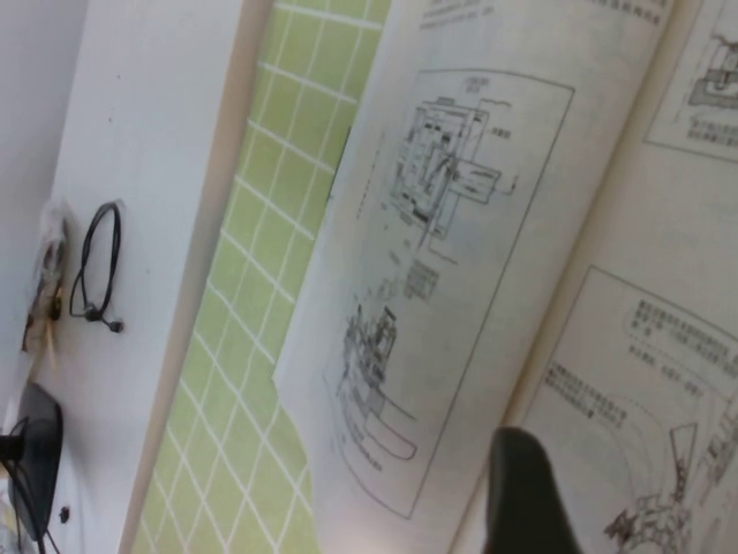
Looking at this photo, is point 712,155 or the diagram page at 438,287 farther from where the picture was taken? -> the diagram page at 438,287
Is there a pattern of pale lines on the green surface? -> Yes, pale lines form a grid across it.
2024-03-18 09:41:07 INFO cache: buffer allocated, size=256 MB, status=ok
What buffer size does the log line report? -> 256 MB
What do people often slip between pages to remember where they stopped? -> A bookmark
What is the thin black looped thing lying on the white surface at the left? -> A coiled black cable
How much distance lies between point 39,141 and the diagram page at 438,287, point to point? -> 100.9 centimetres
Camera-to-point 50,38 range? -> 102.0 centimetres
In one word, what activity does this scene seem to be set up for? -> Reading
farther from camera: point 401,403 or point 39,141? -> point 39,141
